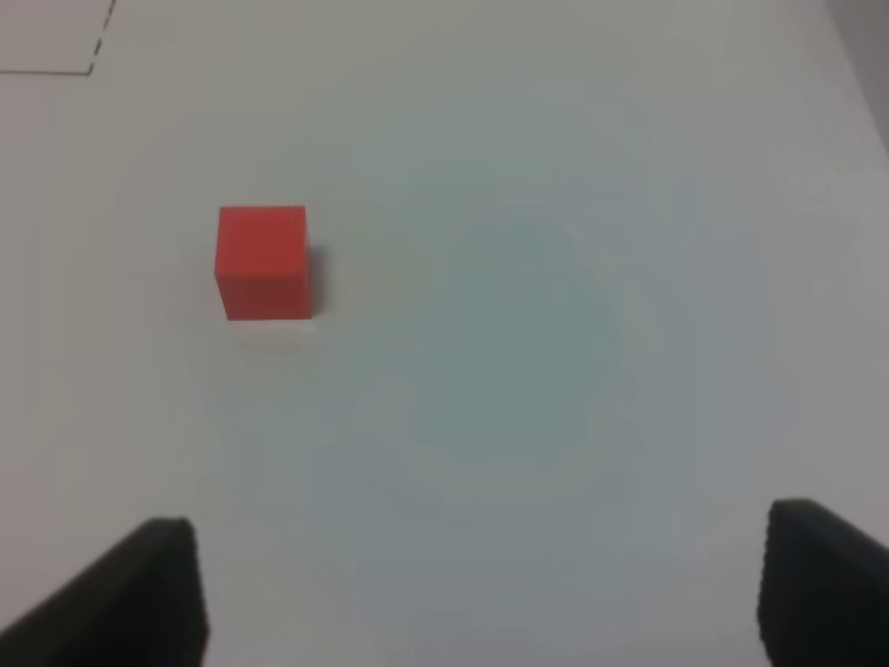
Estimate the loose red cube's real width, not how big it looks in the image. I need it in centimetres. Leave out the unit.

4.2

